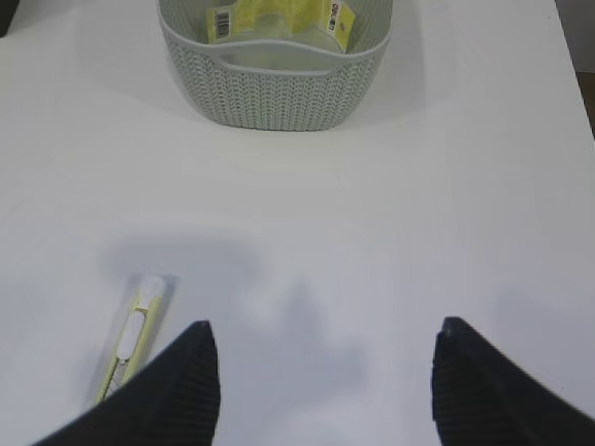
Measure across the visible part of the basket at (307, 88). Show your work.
Actual span ≈ 13.2 cm
Edge pixels: (175, 65), (378, 65)
Apparent span = 378 - 175 = 203 px
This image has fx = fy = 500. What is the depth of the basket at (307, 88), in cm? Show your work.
Distance = focal length × actual span / apparent span = 500 × 13.2 / 203 = 32.5 cm
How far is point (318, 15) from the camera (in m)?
0.424
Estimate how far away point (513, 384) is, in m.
0.087
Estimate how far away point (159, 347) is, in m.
0.305
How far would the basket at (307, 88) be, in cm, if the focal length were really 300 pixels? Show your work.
Distance = focal length × actual span / apparent span = 300 × 13.2 / 203 = 19.5 cm
